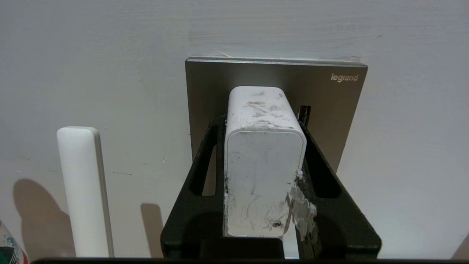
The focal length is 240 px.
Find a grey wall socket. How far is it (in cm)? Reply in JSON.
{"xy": [329, 95], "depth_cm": 12.2}
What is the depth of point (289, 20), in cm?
11.6
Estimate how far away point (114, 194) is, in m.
0.17
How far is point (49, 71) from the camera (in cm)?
13.0
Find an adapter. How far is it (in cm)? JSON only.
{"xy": [263, 161], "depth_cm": 9.1}
